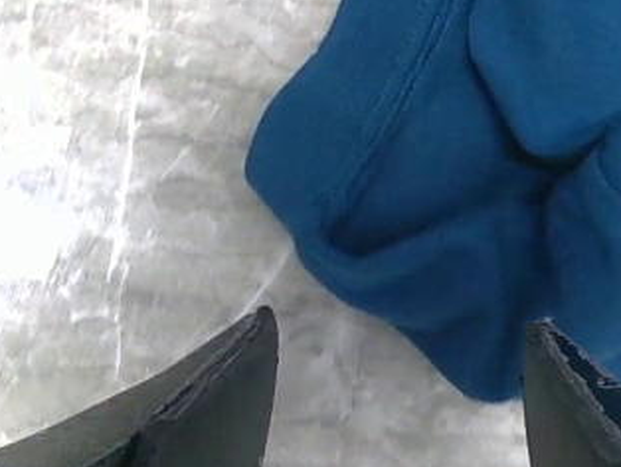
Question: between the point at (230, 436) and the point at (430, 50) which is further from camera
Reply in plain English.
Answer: The point at (430, 50) is the more distant one.

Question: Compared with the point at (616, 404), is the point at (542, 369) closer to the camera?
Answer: No

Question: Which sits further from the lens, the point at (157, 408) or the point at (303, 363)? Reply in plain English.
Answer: That's the point at (303, 363).

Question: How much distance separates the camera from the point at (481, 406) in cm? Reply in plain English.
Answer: Maybe 21.7 cm.

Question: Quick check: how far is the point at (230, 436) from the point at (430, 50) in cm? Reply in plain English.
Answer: Close to 11.0 cm.

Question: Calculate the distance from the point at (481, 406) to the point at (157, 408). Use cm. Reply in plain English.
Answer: Around 13.9 cm, point to point.

